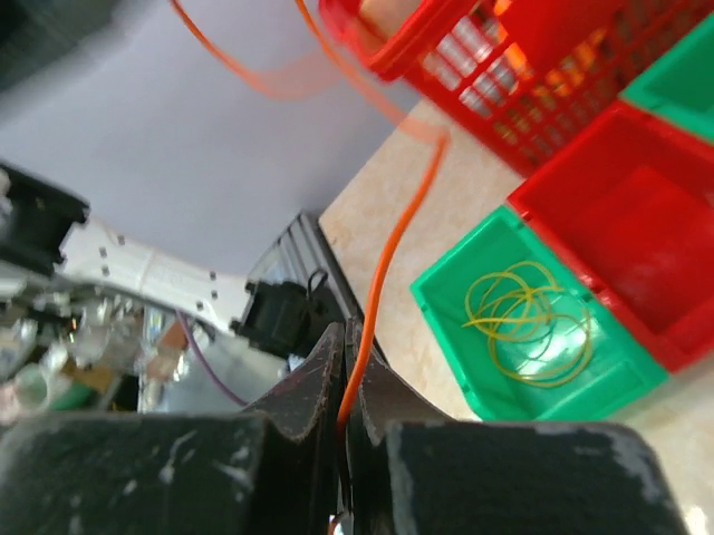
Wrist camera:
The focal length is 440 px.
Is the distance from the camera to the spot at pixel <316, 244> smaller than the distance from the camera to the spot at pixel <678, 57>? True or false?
false
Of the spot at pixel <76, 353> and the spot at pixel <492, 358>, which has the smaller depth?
the spot at pixel <492, 358>
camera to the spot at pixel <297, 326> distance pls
~0.510 m
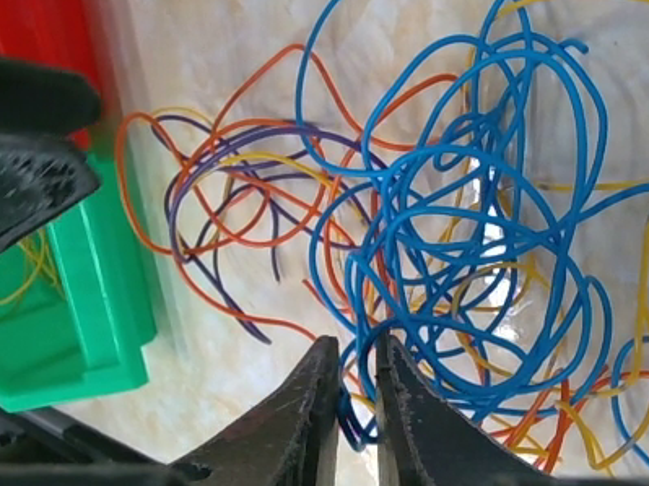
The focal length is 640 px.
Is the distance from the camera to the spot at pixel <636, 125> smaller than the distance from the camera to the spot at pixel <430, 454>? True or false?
false
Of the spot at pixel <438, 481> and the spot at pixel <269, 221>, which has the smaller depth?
the spot at pixel <438, 481>
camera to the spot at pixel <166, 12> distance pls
~0.269 m
